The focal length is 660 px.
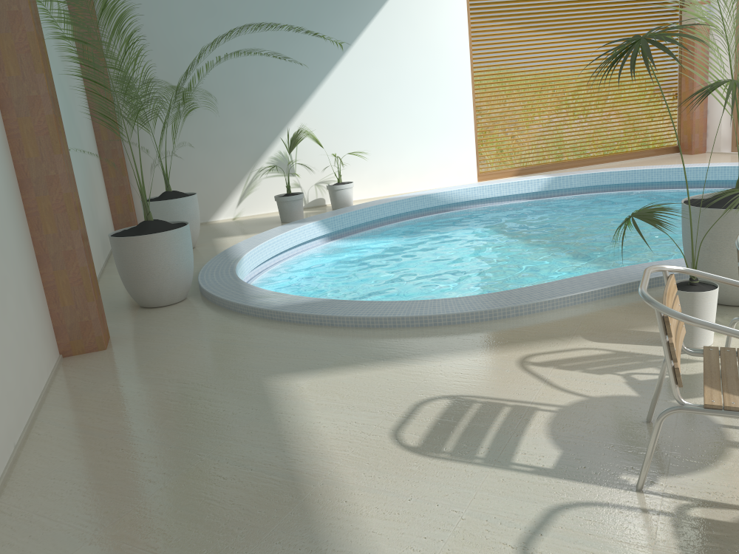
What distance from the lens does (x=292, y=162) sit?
912 cm

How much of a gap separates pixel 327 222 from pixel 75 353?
453 cm

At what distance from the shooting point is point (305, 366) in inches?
154

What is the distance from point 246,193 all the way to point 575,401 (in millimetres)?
7545

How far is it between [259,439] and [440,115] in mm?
8269

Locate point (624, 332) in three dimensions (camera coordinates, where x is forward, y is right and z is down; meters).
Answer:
(3.90, 1.51, 0.33)

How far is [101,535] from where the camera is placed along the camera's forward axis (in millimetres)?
2482

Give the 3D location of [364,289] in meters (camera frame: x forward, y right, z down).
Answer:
(6.33, -0.05, 0.12)

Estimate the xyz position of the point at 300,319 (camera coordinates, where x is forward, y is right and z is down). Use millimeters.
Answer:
(4694, -495, 304)

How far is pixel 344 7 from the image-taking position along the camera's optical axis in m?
9.68

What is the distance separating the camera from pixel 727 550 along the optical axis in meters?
2.06

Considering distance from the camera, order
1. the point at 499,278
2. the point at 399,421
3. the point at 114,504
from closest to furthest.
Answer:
the point at 114,504, the point at 399,421, the point at 499,278

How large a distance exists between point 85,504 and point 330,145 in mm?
7954

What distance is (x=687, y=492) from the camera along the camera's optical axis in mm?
2363

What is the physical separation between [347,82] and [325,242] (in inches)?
109

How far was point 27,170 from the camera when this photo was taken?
4213 mm

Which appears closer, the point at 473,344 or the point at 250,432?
the point at 250,432

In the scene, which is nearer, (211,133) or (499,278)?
(499,278)

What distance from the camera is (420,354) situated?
3.90m

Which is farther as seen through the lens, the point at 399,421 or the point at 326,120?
the point at 326,120

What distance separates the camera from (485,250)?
7.37 metres

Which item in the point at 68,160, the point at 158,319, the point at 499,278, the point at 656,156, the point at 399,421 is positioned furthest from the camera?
the point at 656,156

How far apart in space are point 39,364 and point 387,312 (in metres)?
2.20
